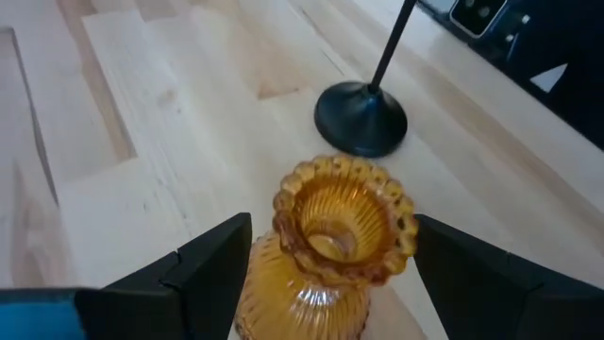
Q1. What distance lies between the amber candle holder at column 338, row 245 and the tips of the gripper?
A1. Looks like 1.1 cm.

